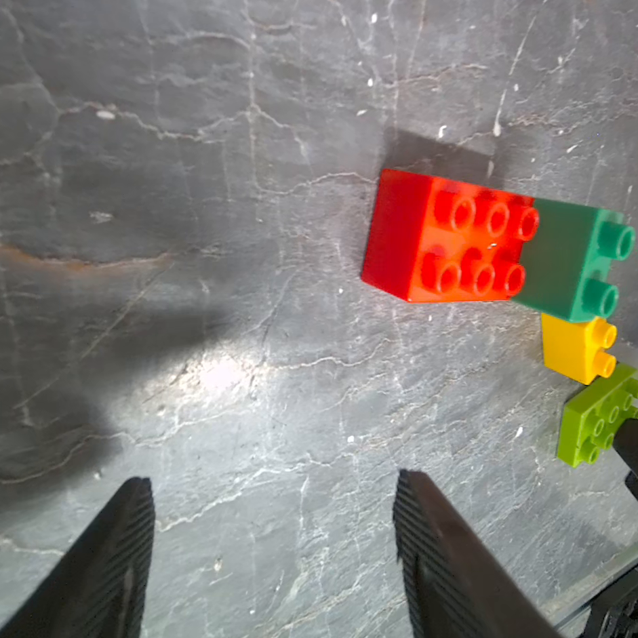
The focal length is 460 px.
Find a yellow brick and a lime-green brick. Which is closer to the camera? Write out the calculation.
Yellow brick: pixel (577, 343), depth ≈ 19.2 cm
Lime-green brick: pixel (600, 408), depth ≈ 23.9 cm
Depths: 19.2 < 23.9
Answer: yellow brick
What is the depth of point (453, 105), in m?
0.141
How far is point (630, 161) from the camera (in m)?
0.216
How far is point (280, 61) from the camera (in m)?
0.106
